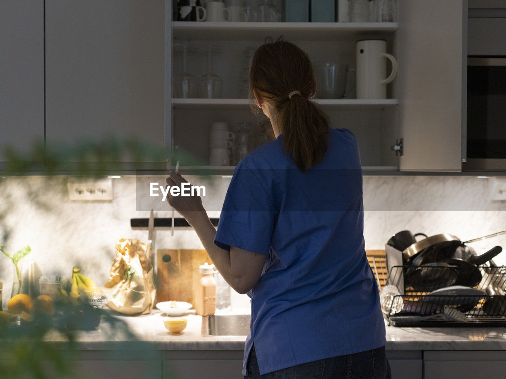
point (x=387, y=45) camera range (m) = 3.0
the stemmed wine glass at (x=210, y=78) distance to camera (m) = 3.0
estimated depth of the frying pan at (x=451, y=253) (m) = 2.9
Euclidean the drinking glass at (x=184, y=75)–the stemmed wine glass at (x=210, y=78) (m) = 0.1
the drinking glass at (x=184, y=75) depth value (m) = 2.9
